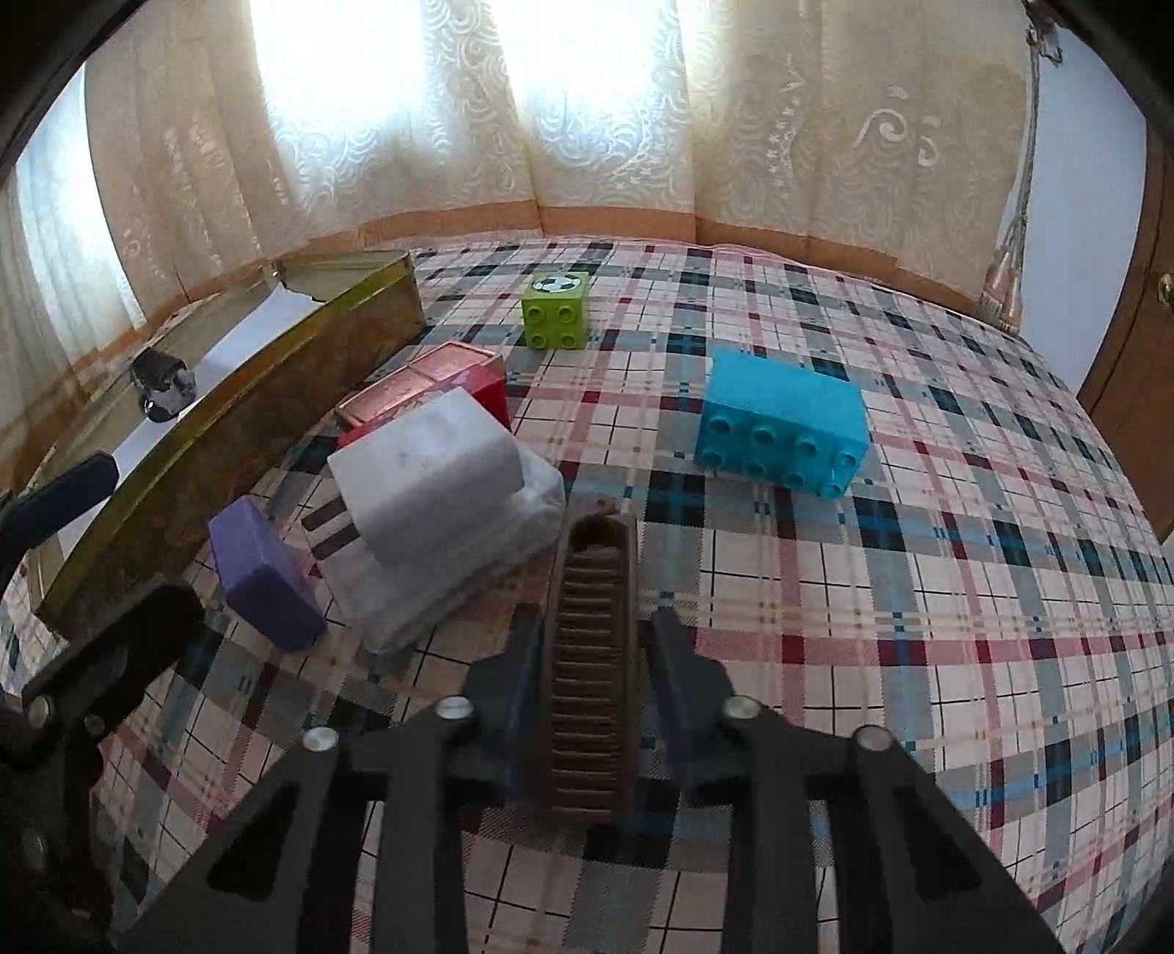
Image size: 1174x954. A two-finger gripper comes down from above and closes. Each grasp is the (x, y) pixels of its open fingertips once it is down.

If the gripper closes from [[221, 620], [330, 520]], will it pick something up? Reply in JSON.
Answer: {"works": true}

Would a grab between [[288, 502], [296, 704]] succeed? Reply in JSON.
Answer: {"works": true}

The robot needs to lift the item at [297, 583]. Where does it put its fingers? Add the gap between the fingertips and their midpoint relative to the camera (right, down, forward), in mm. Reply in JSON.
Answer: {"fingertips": [[226, 652], [340, 525]], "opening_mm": 65, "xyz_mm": [-108, 28, 128]}

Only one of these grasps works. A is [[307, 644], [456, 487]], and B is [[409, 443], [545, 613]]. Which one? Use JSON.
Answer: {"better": "B", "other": "finger_hits_object"}

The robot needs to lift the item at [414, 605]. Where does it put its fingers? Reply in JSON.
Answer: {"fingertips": [[317, 575], [586, 497]]}

